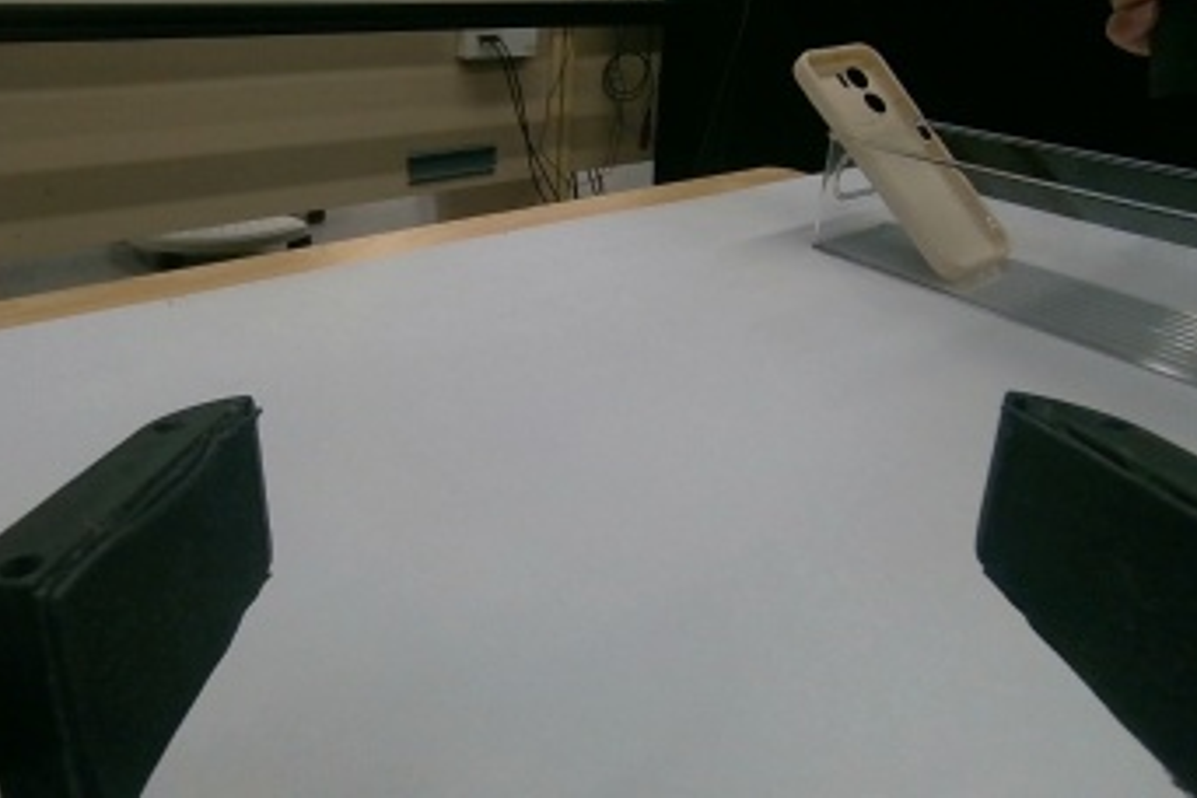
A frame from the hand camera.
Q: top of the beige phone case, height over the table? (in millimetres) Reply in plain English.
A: The top of the beige phone case is 113 mm above the table.
